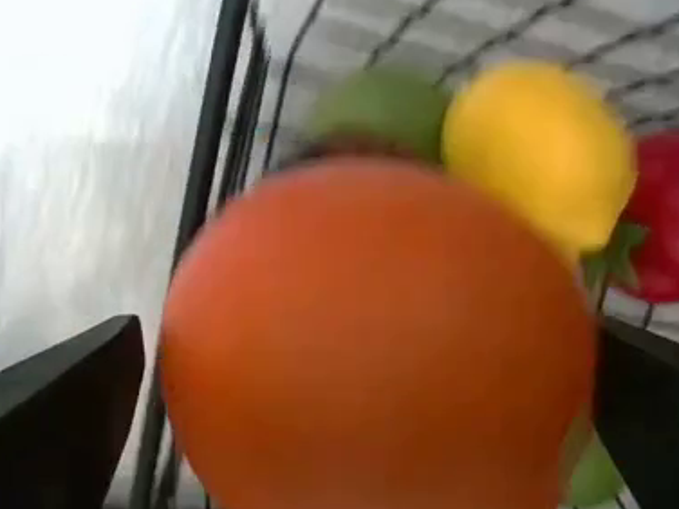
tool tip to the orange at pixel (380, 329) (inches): 0.6
